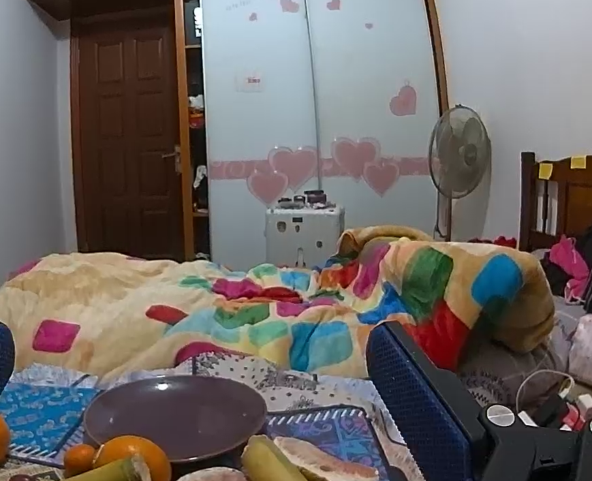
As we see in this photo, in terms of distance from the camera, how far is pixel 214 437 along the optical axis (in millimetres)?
390

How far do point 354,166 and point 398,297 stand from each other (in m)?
1.47

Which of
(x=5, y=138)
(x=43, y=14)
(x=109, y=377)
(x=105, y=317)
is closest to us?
(x=109, y=377)

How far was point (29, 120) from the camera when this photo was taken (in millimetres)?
2152

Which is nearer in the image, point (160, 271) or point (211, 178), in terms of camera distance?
point (160, 271)

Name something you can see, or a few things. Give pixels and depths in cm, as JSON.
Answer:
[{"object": "purple plate", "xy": [175, 417], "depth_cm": 42.6}]

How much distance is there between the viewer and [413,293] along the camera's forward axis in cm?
87.5

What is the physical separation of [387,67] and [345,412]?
2.19 m

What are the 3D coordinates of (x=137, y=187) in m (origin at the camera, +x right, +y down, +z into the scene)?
(-1.088, -0.363, 2.746)

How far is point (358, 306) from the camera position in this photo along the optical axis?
1023 mm

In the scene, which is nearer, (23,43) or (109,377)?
(109,377)

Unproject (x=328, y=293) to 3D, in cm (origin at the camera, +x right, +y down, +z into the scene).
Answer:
(9.4, 14.8, 119.3)

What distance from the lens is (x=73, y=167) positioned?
2.67 metres

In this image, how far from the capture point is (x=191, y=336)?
681 mm

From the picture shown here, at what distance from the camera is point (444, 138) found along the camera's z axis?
5.937 ft

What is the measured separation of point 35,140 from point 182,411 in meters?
2.49

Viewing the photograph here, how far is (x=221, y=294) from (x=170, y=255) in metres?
1.86

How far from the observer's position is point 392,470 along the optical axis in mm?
344
